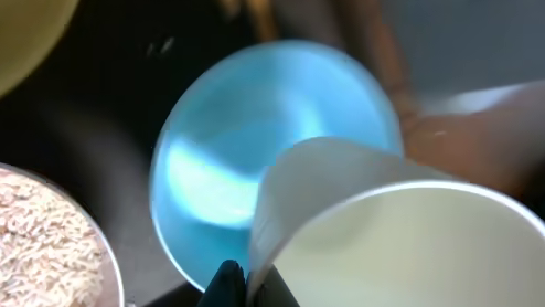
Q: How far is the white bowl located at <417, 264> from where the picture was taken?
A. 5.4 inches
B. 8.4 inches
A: A
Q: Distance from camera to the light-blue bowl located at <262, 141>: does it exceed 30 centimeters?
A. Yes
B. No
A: B
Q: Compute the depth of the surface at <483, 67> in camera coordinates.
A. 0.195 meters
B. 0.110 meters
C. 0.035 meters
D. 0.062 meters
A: A
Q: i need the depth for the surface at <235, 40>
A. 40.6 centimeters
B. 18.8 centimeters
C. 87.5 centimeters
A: B
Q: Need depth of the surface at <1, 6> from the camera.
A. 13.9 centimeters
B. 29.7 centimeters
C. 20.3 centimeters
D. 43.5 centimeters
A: A
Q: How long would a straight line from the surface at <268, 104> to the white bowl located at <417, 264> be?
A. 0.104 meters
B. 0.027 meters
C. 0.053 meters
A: A
